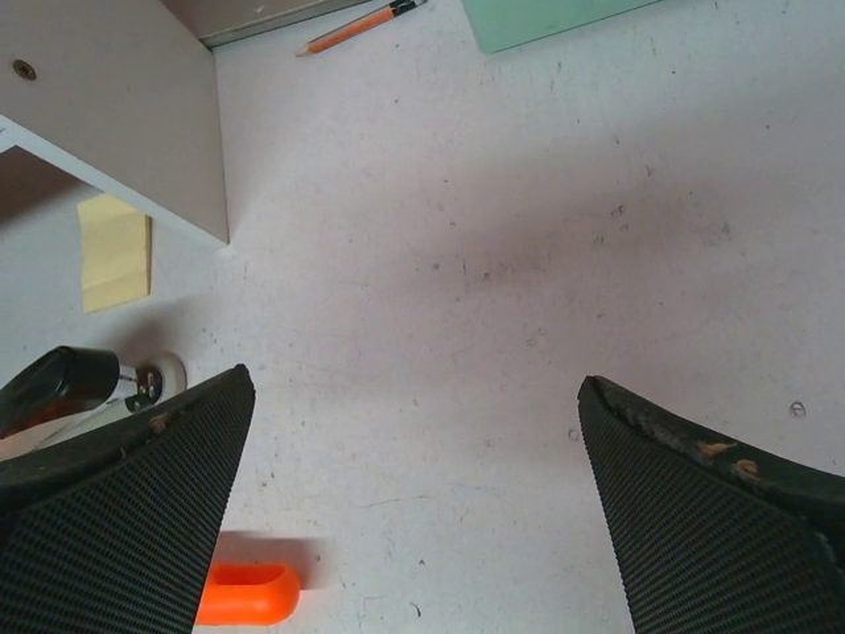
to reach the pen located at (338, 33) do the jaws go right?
Nope.

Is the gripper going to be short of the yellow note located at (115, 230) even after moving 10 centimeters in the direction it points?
Yep.

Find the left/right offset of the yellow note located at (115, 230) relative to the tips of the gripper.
194 millimeters left.

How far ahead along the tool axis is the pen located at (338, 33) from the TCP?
244 millimeters.

